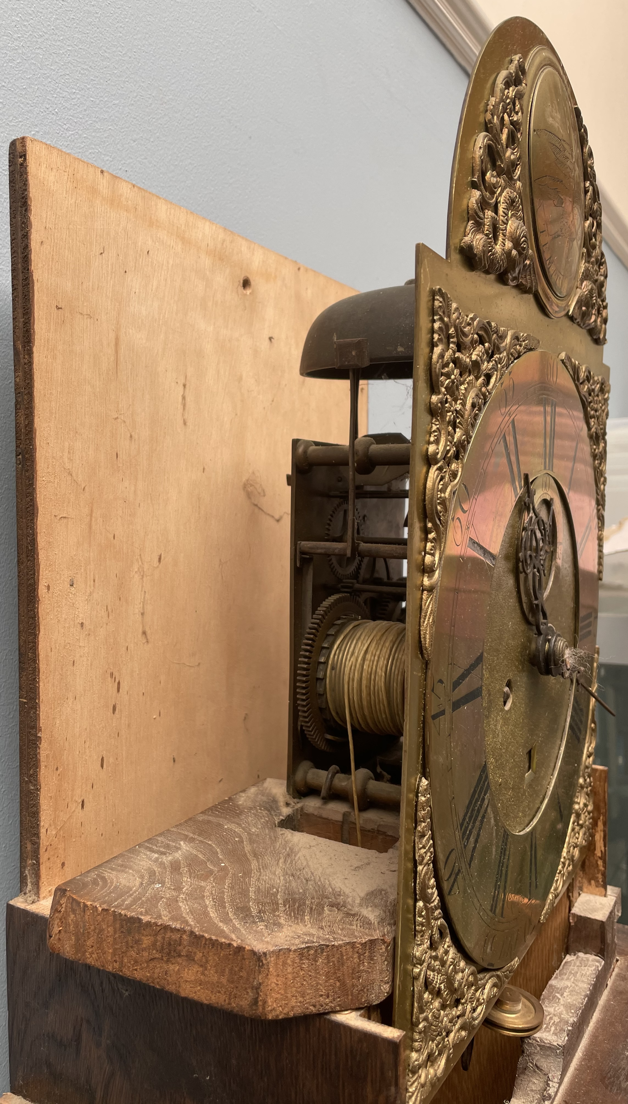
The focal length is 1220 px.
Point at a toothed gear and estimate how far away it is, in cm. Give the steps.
Location: (317, 660)
Endpoints: (310, 742), (335, 594)
Span in pixels = sqrt((335 - 310)^2 + (742 - 594)^2) = 150 px
Physical span: about 7.3 cm
Distance = focal length * physical span / span in pixels = 1220 * 7.3 / 150 = 59.4 cm
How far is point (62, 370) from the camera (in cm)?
52.6
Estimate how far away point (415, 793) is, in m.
0.46
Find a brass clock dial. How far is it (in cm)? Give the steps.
Location: (497, 674)
Endpoints: (483, 965), (541, 351)
Span in pixels = sqrt((541 - 483)^2 + (965 - 351)^2) = 617 px
Physical span: about 27.3 cm
Distance = focal length * physical span / span in pixels = 1220 * 27.3 / 617 = 54.0 cm
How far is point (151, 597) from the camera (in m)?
0.59
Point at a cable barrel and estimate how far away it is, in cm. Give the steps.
Location: (367, 677)
Endpoints: (366, 621), (370, 732)
Span in pixels = sqrt((370 - 366)^2 + (732 - 621)^2) = 111 px
Physical span: about 5.3 cm
Distance = focal length * physical span / span in pixels = 1220 * 5.3 / 111 = 58.3 cm
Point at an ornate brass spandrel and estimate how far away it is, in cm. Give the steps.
Location: (457, 420)
Endpoints: (424, 655), (474, 317)
Span in pixels = sqrt((474 - 424)^2 + (655 - 317)^2) = 342 px
Physical span: about 13.2 cm
Distance = focal length * physical span / span in pixels = 1220 * 13.2 / 342 = 47.1 cm
